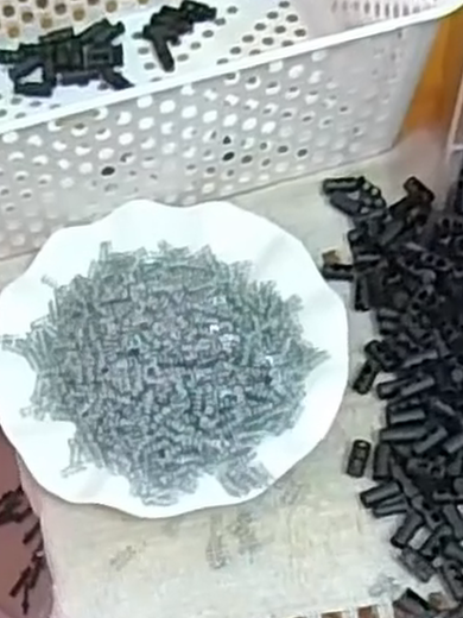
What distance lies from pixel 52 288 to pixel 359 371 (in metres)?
0.173

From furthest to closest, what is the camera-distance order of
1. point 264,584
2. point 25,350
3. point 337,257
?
point 337,257 > point 25,350 > point 264,584

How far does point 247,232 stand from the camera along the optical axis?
50.4cm

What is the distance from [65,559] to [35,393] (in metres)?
0.089

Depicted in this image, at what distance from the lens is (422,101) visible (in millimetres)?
556

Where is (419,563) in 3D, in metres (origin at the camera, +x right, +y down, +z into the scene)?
(0.090, 0.122, 0.422)

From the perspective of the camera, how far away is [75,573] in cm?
41.5

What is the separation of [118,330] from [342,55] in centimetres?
17.6

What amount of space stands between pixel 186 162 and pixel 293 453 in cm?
17.3

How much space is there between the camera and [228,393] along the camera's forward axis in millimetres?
438

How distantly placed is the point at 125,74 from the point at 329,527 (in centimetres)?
33.2

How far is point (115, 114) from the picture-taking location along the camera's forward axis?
1.476 feet

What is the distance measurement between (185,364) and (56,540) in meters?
0.108

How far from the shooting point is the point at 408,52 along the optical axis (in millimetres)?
486

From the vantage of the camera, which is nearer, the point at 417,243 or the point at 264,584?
the point at 264,584

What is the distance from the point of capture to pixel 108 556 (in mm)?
421

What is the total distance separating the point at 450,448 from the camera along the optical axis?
0.443 metres

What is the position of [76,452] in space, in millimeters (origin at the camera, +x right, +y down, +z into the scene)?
(-78, 72, 439)

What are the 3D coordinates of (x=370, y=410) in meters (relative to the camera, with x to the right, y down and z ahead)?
(0.073, 0.054, 0.472)

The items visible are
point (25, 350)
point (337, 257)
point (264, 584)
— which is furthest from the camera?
point (337, 257)

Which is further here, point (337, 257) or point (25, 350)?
point (337, 257)

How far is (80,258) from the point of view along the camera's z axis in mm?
503
